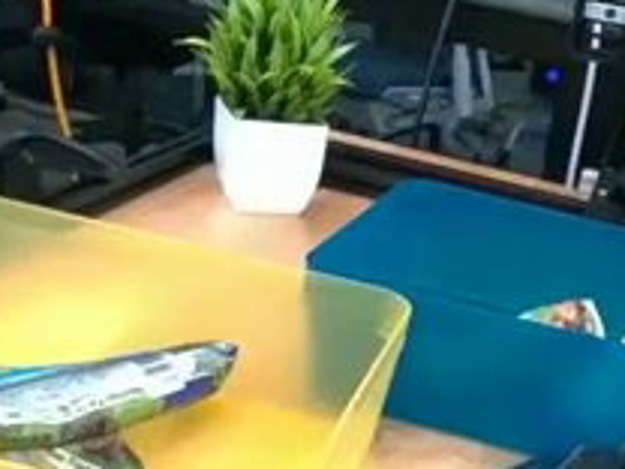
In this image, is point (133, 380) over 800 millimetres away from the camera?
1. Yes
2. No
2.
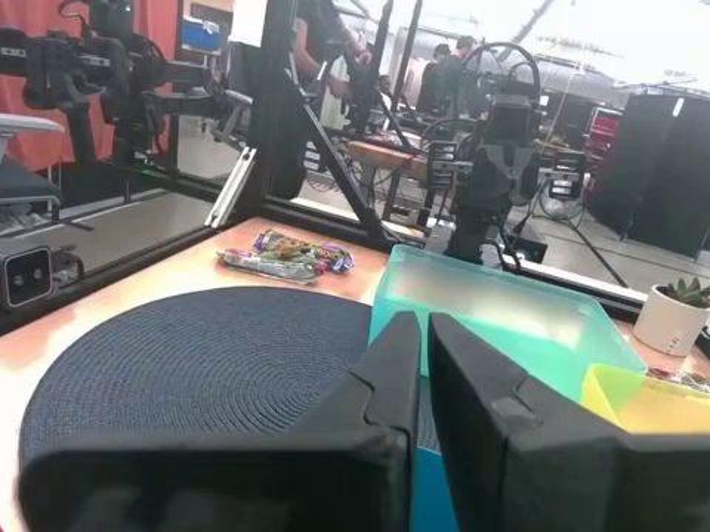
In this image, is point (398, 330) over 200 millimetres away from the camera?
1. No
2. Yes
1.
